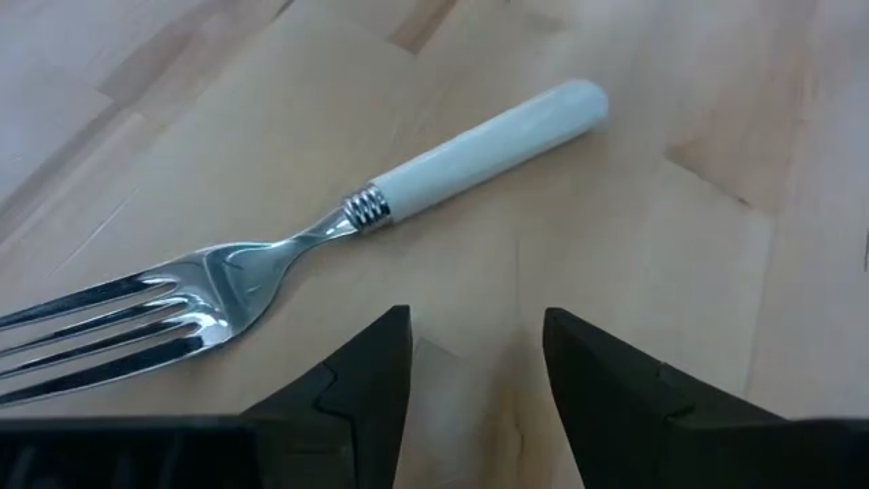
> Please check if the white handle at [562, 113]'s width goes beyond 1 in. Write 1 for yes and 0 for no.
0
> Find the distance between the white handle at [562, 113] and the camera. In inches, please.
5.3 in
